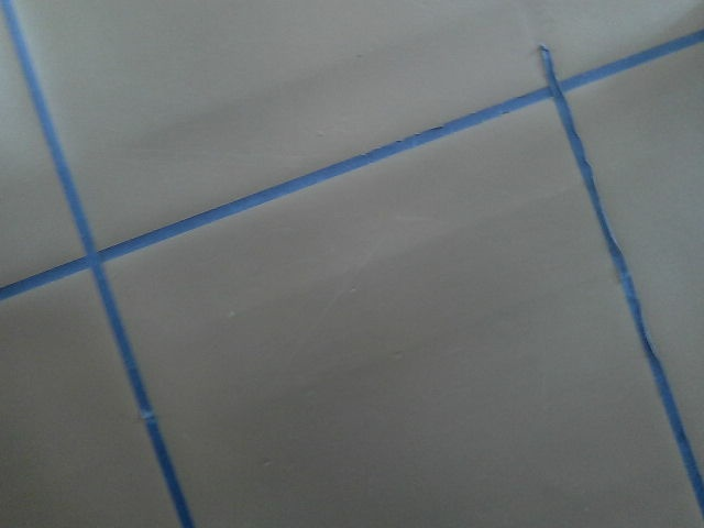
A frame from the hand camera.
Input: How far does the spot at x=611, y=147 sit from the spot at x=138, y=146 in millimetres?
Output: 387 millimetres.
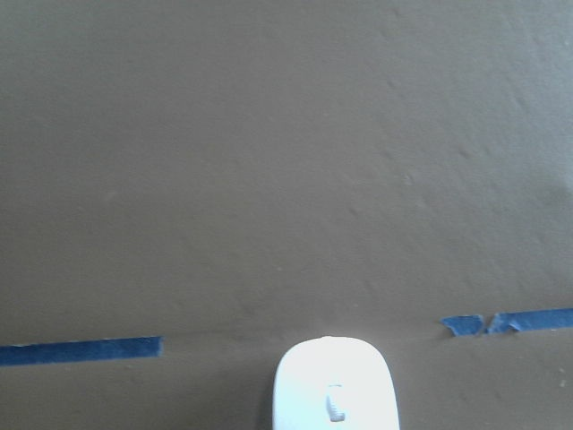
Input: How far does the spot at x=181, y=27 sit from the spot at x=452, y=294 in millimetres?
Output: 199 millimetres.
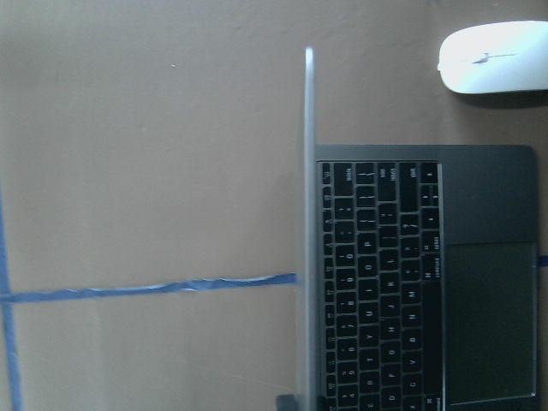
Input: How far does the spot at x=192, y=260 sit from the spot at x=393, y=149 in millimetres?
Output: 195 millimetres.
